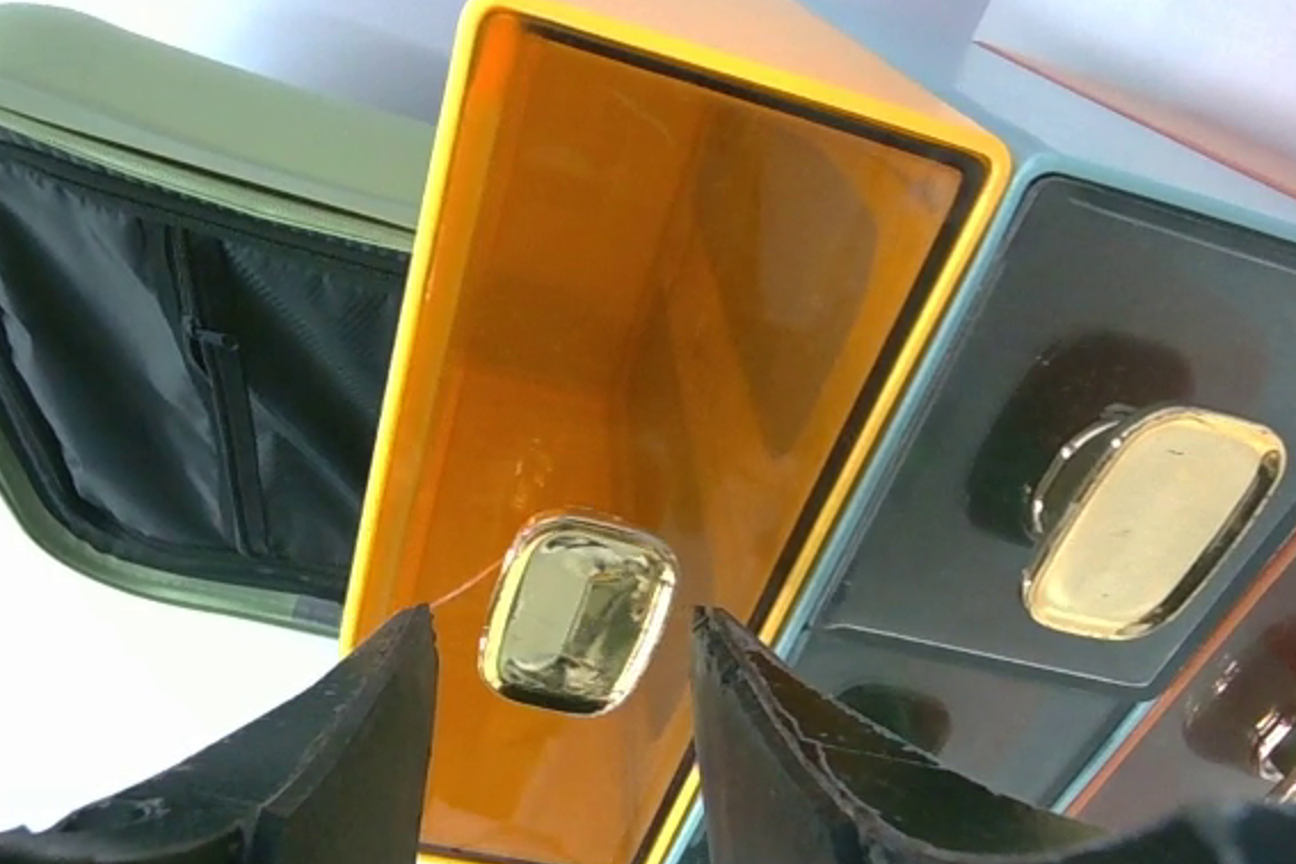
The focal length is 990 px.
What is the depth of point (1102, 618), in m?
0.150
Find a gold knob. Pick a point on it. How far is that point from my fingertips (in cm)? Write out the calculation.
Where the fingertips would meet: at (560, 624), depth: about 15.0 cm
Gold knob: at (1150, 492), depth: about 13.8 cm
Ahead = object depth - fingertip depth = 13.8 - 15.0 = -1.2 cm
Right of the fingertips: about 8.3 cm
Down from the fingertips: about -2.0 cm
Straight-line distance = sqrt(ahead^2 + right^2 + down^2) = sqrt((-1.2)^2 + 8.3^2 + (-2.0)^2) = 8.6 cm
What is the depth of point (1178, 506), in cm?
13.9
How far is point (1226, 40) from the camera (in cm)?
31.7
